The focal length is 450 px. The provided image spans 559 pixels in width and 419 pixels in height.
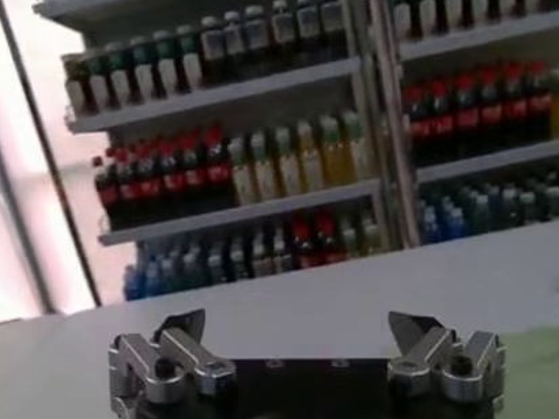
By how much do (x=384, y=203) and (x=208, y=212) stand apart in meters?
0.539

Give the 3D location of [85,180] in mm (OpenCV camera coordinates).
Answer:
(-843, -126, 1923)

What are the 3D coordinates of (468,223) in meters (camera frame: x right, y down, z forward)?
(0.589, 0.045, 1.408)

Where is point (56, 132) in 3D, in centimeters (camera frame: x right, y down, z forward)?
(-94.7, -32.5, 187.8)

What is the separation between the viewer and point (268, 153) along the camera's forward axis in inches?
53.94

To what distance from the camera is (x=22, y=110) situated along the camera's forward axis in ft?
6.297

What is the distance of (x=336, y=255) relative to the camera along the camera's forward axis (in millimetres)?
1410

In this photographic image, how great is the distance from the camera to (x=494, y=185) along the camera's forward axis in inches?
59.35

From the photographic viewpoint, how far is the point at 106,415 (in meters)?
0.444

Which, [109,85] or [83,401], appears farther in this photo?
[109,85]

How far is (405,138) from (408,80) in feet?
1.485

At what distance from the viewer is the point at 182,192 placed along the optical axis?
1.374 m

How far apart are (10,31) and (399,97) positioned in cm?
104.7

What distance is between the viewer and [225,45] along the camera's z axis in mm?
1298

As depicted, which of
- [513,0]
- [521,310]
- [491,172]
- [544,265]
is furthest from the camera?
[491,172]

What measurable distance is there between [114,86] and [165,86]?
0.488ft

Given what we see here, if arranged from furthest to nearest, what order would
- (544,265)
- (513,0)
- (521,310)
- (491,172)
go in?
(491,172)
(513,0)
(544,265)
(521,310)

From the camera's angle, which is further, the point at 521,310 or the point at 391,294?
the point at 391,294

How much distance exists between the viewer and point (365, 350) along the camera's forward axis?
0.464 metres

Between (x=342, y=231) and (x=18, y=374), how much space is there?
1044mm

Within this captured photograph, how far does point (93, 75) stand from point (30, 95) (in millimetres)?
189

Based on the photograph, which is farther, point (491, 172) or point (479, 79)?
point (491, 172)

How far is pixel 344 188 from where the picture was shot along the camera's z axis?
134.0 cm
